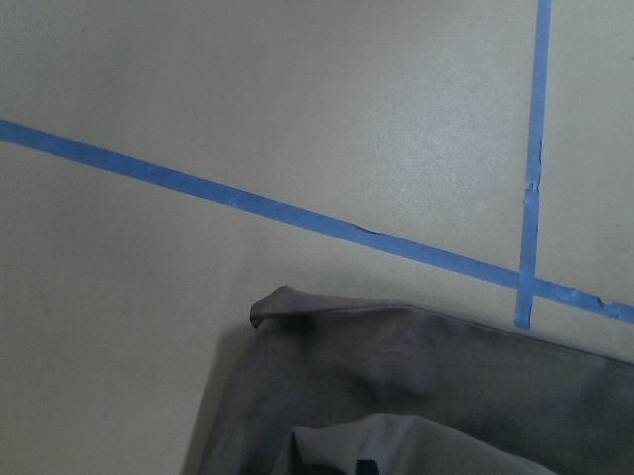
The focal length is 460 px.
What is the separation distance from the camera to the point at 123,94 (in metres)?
0.235

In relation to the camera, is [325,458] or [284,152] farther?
[284,152]

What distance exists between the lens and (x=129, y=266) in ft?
0.701

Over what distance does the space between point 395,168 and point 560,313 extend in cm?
12.2

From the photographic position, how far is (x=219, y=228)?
22.7 cm

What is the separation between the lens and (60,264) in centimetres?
20.7

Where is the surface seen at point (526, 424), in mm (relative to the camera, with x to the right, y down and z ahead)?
(106, 94, 234)

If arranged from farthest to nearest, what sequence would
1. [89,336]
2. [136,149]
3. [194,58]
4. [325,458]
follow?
[194,58] > [136,149] > [89,336] > [325,458]

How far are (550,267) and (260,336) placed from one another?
0.169 meters

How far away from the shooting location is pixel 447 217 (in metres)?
0.257

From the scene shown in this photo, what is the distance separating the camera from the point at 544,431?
0.773ft

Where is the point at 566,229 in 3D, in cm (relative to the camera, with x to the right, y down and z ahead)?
(14.7, -0.7, 27.2)

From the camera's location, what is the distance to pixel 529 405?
23.6cm

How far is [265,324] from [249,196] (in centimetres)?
6.5

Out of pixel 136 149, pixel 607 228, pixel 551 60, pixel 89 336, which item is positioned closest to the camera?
pixel 89 336

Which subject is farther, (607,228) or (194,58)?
(607,228)

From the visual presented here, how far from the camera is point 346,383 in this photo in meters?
0.219

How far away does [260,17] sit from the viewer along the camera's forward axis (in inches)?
10.42

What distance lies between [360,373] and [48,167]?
17.7 centimetres

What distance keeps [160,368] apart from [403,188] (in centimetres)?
15.4

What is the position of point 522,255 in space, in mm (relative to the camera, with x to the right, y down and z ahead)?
(116, 9, 261)

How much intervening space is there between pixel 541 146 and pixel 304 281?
17.3cm

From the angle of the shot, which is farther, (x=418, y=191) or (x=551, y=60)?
(x=551, y=60)
